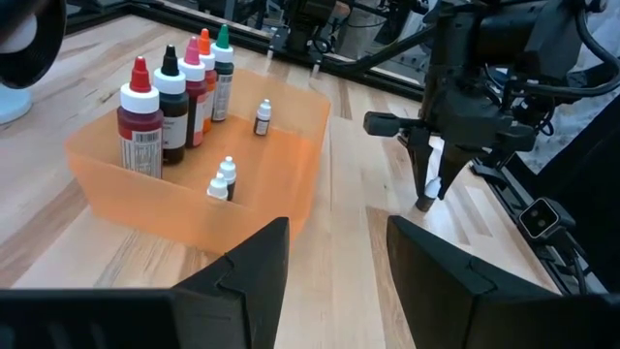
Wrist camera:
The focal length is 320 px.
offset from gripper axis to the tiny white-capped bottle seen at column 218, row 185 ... 9.2cm to the left / 4.4cm down
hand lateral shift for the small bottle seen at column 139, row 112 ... 14.9cm to the left
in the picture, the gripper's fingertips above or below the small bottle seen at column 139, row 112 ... below
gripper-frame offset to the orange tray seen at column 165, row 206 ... 12.3cm to the left / 4.8cm down / 12.1cm forward
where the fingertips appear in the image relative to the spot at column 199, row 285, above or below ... above
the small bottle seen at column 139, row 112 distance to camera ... 24.8cm
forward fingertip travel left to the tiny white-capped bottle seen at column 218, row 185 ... 15.7cm
